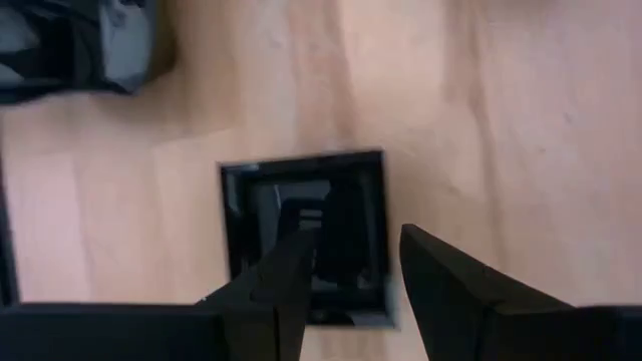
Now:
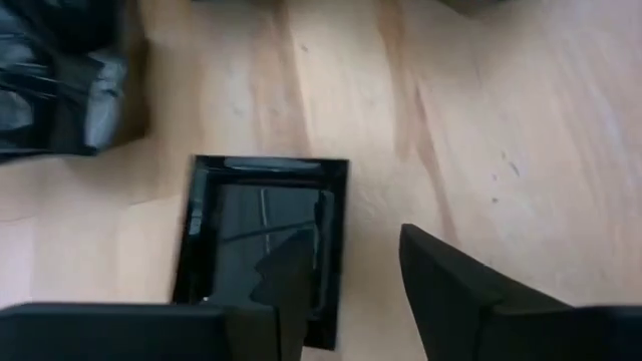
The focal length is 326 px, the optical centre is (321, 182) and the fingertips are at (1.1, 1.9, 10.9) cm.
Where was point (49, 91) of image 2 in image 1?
[53, 10]
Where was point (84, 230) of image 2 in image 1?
[122, 167]
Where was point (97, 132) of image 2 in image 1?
[121, 65]
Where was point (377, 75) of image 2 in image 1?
[430, 5]
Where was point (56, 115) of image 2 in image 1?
[73, 42]
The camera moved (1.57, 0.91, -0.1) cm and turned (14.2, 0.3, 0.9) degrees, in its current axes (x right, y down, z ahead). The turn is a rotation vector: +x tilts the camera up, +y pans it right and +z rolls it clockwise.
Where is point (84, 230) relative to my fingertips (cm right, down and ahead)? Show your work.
Match in image 1: (122, 167)
Lens distortion: small
Corrected for the turn = (122, 167) rotated by (-14.2, -0.3, -0.9) degrees = (116, 252)
Disparity in x = 116 − 84 = 32 px
Pixels from centre = 116 − 321 = -205 px
Depth = (focal length × move right − pixels from centre × move ahead) / disparity = (326 × 1.57 − (-205) × (-0.1)) / 32 = (511.82 − 20.5) / 32 = 491.32 / 32 = 15.4 cm
Right of the camera = (x − centre x) × depth / focal length = (84 − 321) × 15.4 / 326 = -11.2 cm
Down from the camera = (y − centre y) × depth / focal length = (230 − 182) × 15.4 / 326 = 2.3 cm
Offset = (right, down, depth) − fingertips = (-11.2, 2.3, 15.4) − (1.1, 1.9, 10.9) = (-12.3, 0.4, 4.5) cm
If I closed now, would that point be between the fingertips? no
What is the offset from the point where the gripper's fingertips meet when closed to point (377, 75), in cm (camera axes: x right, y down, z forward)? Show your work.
Match in image 1: (430, 5)
Lens distortion: small
Corrected for the turn = (430, 5) rotated by (-14.2, -0.3, -0.9) degrees = (416, 98)
Disparity in x = 416 − 377 = 39 px
Pixels from centre = 416 − 321 = 95 px
Depth = (focal length × move right − pixels from centre × move ahead) / disparity = (326 × 1.57 − 95 × (-0.1)) / 39 = (511.82 − (-9.5)) / 39 = 521.32 / 39 = 13.4 cm
Right of the camera = (x − centre x) × depth / focal length = (377 − 321) × 13.4 / 326 = 2.3 cm
Down from the camera = (y − centre y) × depth / focal length = (75 − 182) × 13.4 / 326 = -4.4 cm
Offset = (right, down, depth) − fingertips = (2.3, -4.4, 13.4) − (1.1, 1.9, 10.9) = (1.2, -6.3, 2.5) cm
If I closed now, would that point be between the fingertips? no
